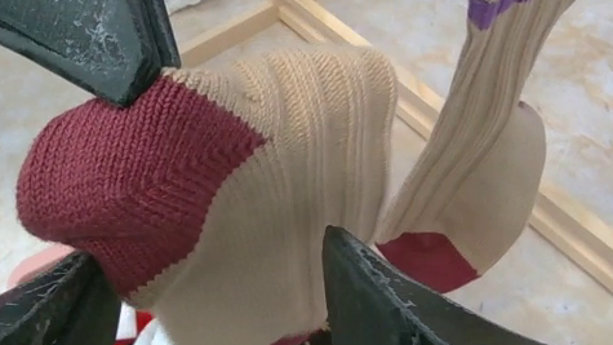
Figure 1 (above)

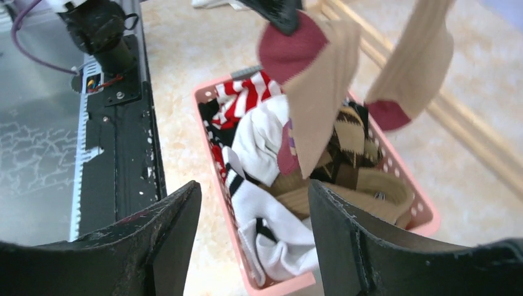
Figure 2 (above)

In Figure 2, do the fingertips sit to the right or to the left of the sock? left
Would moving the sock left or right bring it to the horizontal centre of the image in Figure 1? right
